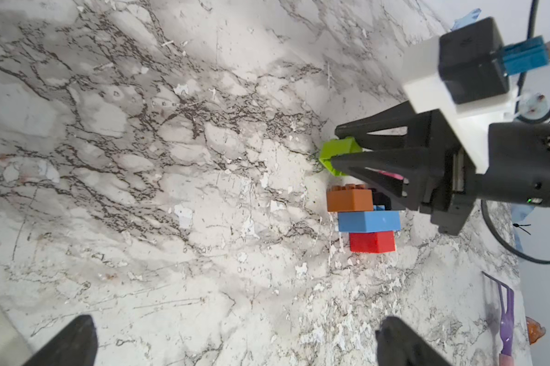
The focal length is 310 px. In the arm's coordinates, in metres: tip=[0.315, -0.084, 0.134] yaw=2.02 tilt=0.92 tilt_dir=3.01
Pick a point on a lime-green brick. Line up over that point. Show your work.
Lime-green brick: at (346, 145)
Spot straight below the gripper: (117, 284)
Gap right in the picture ≈ 0.160 m
Gap up in the picture ≈ 0.095 m
Picture right, in the arm's axes = (cos(yaw), sin(yaw)) = (cos(2.02), sin(2.02)) = (-0.434, 0.901)
Picture up, in the arm's axes = (-sin(yaw), cos(yaw)) = (-0.901, -0.434)
Move = gap right × picture right + gap up × picture up = 0.160 × (-0.434, 0.901) + 0.095 × (-0.901, -0.434) = (-0.155, 0.103) m
Target = tip + move = (0.315, -0.084) + (-0.155, 0.103) = (0.160, 0.019) m
Length of the move = √((-0.155)² + 0.103²) = 0.186 m
Lined up before moving (within 0.02 m)? 0.186 ≥ 0.02, so no
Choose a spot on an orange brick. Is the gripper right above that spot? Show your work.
Orange brick: at (352, 197)
Spot straight below the gripper: (117, 284)
Gap right in the picture ≈ 0.202 m
Gap up in the picture ≈ 0.059 m
Picture right, in the arm's axes = (cos(yaw), sin(yaw)) = (cos(2.02), sin(2.02)) = (-0.434, 0.901)
Picture up, in the arm's axes = (-sin(yaw), cos(yaw)) = (-0.901, -0.434)
Move = gap right × picture right + gap up × picture up = 0.202 × (-0.434, 0.901) + 0.059 × (-0.901, -0.434) = (-0.141, 0.156) m
Target = tip + move = (0.315, -0.084) + (-0.141, 0.156) = (0.174, 0.072) m
Length of the move = √((-0.141)² + 0.156²) = 0.210 m
Lined up (within 0.02 m)? 0.210 ≥ 0.02, so no
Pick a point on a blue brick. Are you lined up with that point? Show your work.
Blue brick: at (377, 221)
Spot straight below the gripper: (117, 284)
Gap right in the picture ≈ 0.234 m
Gap up in the picture ≈ 0.040 m
Picture right, in the arm's axes = (cos(yaw), sin(yaw)) = (cos(2.02), sin(2.02)) = (-0.434, 0.901)
Picture up, in the arm's axes = (-sin(yaw), cos(yaw)) = (-0.901, -0.434)
Move = gap right × picture right + gap up × picture up = 0.234 × (-0.434, 0.901) + 0.040 × (-0.901, -0.434) = (-0.138, 0.193) m
Target = tip + move = (0.315, -0.084) + (-0.138, 0.193) = (0.177, 0.109) m
Length of the move = √((-0.138)² + 0.193²) = 0.237 m
Lined up (within 0.02 m)? 0.237 ≥ 0.02, so no
